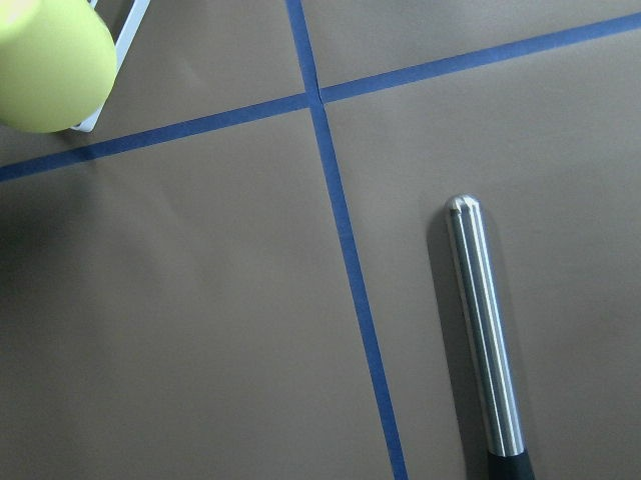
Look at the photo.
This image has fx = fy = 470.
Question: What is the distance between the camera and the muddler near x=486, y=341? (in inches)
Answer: About 11.9 in.

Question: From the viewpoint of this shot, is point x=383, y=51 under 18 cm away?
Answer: No.

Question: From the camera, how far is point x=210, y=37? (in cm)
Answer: About 30.7 cm.

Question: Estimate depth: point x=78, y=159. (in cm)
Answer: About 31.7 cm.

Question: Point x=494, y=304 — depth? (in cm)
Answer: About 30.1 cm.

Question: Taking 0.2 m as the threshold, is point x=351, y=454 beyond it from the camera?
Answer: Yes.

